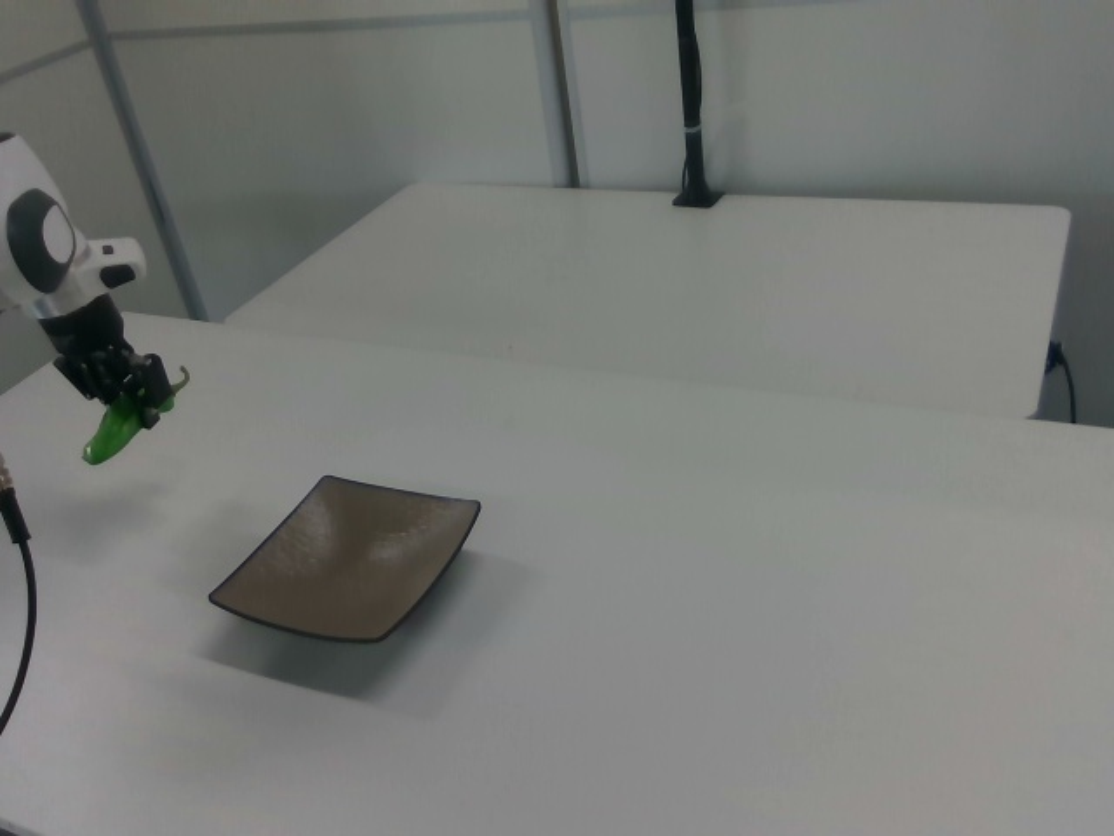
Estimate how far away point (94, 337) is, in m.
1.115
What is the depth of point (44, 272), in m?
0.969
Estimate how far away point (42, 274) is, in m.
0.968
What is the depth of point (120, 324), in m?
1.145
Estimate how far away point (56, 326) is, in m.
1.098
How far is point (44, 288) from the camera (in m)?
0.979
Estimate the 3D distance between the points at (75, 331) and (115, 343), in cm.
4.4
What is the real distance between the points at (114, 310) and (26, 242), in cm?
18.9
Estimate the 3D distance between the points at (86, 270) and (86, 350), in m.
0.092
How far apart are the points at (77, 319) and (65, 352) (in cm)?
4.8
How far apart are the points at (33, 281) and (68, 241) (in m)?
0.066
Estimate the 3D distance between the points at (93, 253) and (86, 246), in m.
0.010
